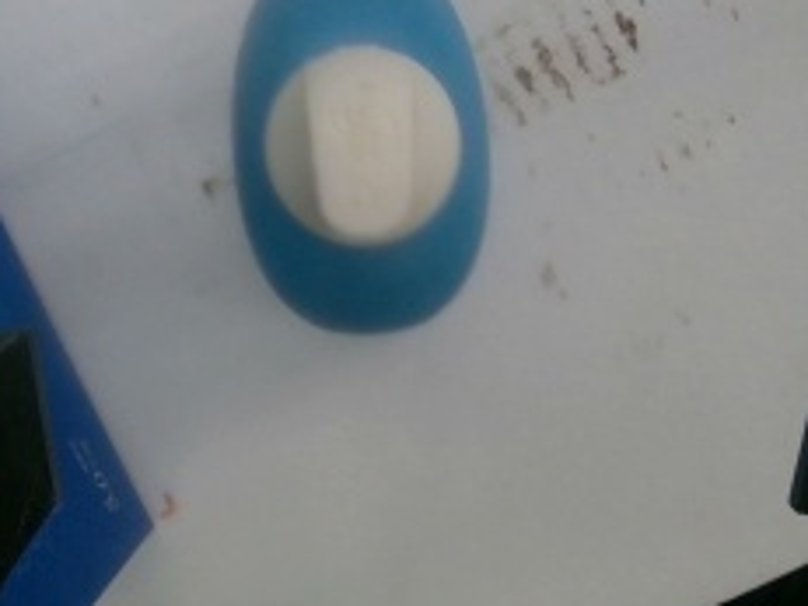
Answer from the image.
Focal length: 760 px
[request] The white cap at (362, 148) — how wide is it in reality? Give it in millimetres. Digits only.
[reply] 31
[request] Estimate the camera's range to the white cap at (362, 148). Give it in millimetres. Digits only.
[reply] 117
